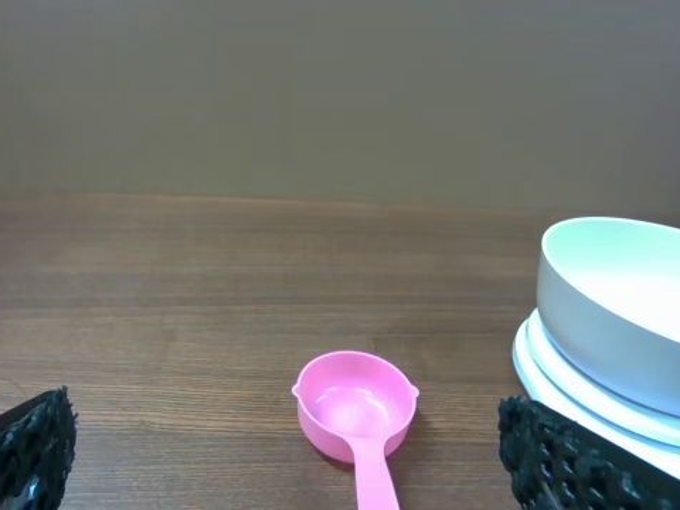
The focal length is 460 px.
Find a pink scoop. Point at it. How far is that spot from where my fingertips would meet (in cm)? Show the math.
Where the fingertips would meet: pixel (294, 418), depth ≈ 9.5 cm
Pink scoop: pixel (356, 394), depth ≈ 31.6 cm
Ahead = object depth - fingertip depth = 31.6 - 9.5 = 22.1 cm
Right of the fingertips ≈ 4.0 cm
Down from the fingertips ≈ 6.1 cm
Straight-line distance = √(ahead² + right² + down²) = √(22.1² + 4.0² + 6.1²) = 23.3 cm
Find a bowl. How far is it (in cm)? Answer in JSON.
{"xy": [642, 282], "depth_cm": 36.0}
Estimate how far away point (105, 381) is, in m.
0.325
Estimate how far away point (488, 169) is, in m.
0.606
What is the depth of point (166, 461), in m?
0.273
